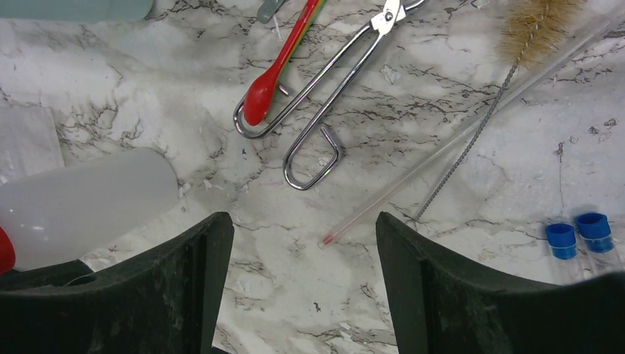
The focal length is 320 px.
What's the distance from my viewpoint to pixel (519, 64) (centimeters)? Reply in plain English.

In camera coordinates, pixel (519, 64) has a depth of 16.2 cm.

What's the distance from my viewpoint to pixel (475, 238) (centimeters)? Reply in plain English.

In camera coordinates, pixel (475, 238) has a depth of 19.8 cm.

What's the distance from my viewpoint to pixel (256, 125) (centimeters)? Reply in plain English.

In camera coordinates, pixel (256, 125) has a depth of 22.4 cm.

